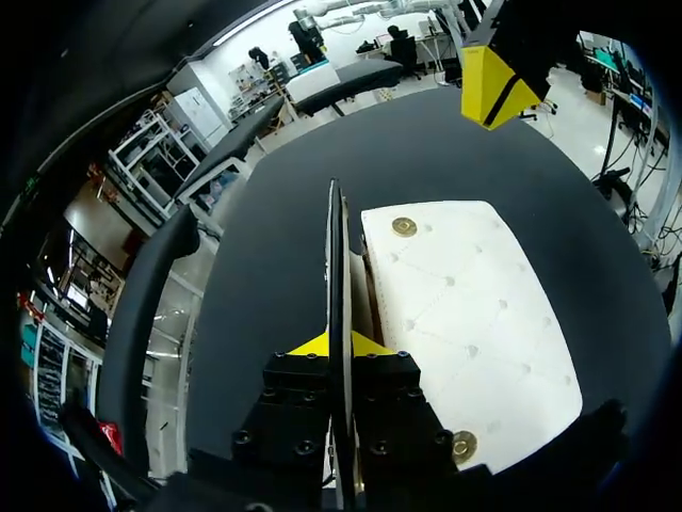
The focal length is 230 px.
Prompt: Which is at a greater distance from the camera, the spot at (227, 118) or the spot at (176, 294)?
Response: The spot at (227, 118)

Prompt: Which is at a greater distance from the camera, the spot at (232, 95) or the spot at (286, 405)?
Response: The spot at (232, 95)

Prompt: Which is at a greater distance from the camera, the spot at (310, 378) or the spot at (425, 424)?
Response: The spot at (310, 378)

Prompt: Can you tell how far the spot at (282, 395) is from the camera (centimeters)?
Response: About 7.0 cm

Prompt: Next, the distance between the spot at (425, 424) and the spot at (310, 378). Use centimeters.
Response: About 4.4 cm

Prompt: In the actual world, the spot at (282, 395) is how far from the spot at (286, 405) (centimeters)?
Response: About 0.6 cm

